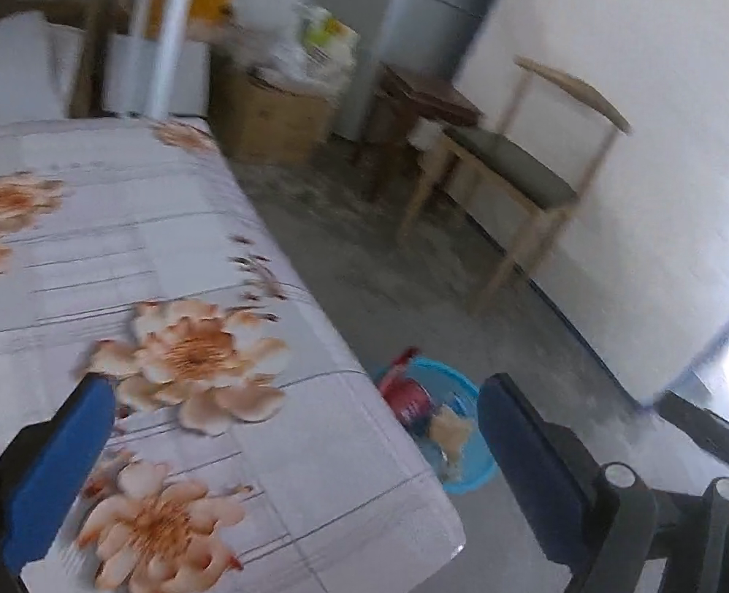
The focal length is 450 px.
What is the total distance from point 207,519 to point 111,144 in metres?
0.42

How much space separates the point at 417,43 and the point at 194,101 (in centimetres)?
95.6

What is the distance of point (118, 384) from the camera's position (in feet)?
0.82

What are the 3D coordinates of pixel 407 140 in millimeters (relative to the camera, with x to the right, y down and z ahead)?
(158, -522, 1455)

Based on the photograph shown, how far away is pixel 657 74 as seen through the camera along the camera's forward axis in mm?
1130

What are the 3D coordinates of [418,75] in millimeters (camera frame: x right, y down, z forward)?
(228, -815, 1537)

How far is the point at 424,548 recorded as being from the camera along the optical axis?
0.823ft

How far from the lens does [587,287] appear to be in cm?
144.1

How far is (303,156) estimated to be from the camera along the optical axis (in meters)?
1.58

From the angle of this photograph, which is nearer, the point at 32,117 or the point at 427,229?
the point at 32,117

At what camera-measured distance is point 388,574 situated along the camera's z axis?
9.07 inches

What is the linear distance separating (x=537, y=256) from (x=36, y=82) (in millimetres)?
1691

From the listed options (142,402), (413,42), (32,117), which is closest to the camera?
(142,402)

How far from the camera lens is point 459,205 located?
1654 millimetres

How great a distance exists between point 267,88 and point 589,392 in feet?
4.71

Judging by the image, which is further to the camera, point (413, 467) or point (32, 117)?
point (32, 117)

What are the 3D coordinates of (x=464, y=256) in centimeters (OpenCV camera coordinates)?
(35.9, -13.8, 158.1)

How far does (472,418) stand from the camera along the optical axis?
759mm

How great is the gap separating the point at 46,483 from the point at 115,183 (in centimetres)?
40.4

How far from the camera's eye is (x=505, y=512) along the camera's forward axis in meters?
0.87

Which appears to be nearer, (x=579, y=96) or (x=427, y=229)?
(x=579, y=96)

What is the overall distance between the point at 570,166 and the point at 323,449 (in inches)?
58.46

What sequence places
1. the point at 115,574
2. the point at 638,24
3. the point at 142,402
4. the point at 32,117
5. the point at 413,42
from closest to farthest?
the point at 115,574 < the point at 142,402 < the point at 32,117 < the point at 638,24 < the point at 413,42
